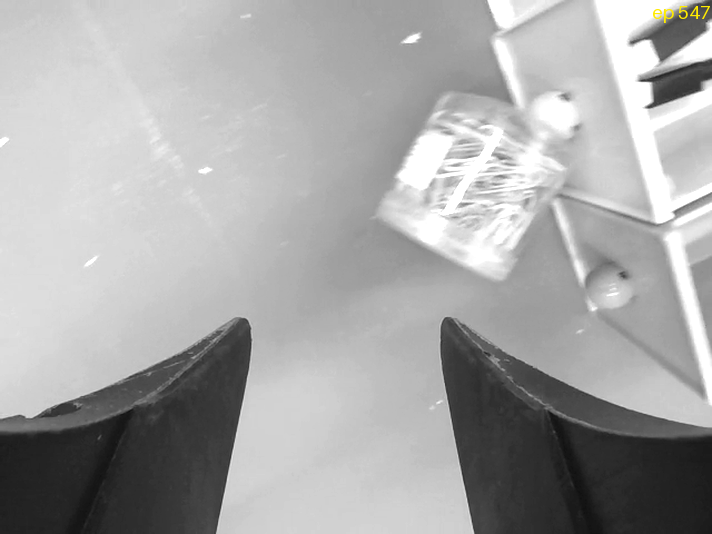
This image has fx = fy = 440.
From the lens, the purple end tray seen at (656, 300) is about 0.156 m away.
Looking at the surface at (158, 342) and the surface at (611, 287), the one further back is the surface at (158, 342).
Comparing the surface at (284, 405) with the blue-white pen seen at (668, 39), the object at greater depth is the surface at (284, 405).
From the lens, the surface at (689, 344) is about 0.148 m away.
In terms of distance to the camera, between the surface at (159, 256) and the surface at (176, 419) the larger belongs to the surface at (159, 256).
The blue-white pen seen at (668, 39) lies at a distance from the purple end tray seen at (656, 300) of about 0.107 m.
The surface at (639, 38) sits 0.180 m from the camera.
